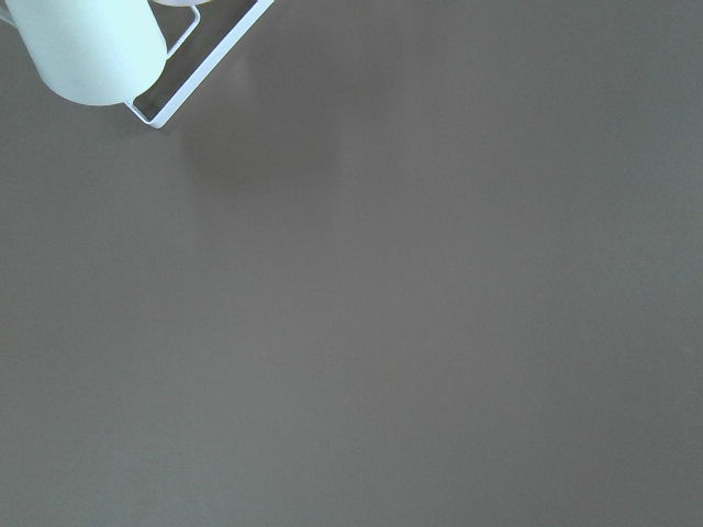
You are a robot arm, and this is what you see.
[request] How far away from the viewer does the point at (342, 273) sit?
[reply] roughly 375mm
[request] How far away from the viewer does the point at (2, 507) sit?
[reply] roughly 409mm
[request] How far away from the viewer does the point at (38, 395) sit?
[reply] roughly 405mm
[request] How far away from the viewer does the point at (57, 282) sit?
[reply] roughly 403mm
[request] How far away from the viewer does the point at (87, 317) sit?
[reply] roughly 400mm
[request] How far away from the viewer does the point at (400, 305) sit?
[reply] roughly 370mm
